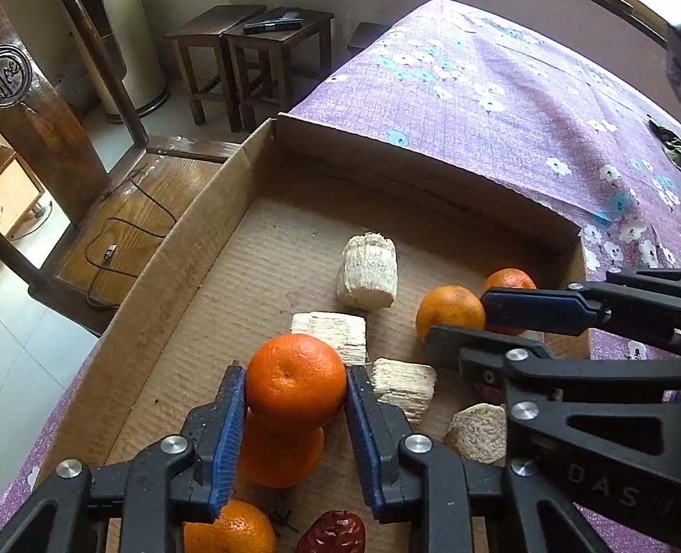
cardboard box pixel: [182, 263]
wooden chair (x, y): [25, 136]
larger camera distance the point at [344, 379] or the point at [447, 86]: The point at [447, 86]
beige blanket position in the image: Not in the image
